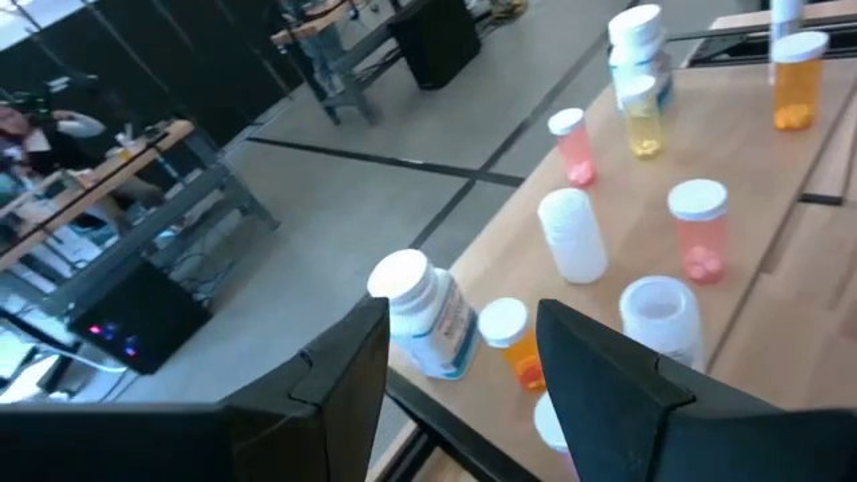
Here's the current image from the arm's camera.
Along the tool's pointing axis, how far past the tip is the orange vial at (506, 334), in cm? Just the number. 9.5
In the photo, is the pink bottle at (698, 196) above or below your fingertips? above
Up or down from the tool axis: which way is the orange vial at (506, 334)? down
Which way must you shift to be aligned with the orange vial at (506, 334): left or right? right
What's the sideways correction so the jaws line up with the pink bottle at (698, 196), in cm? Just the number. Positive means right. +13.3
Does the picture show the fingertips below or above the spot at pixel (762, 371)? above
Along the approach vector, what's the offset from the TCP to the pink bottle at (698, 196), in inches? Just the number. 5.1
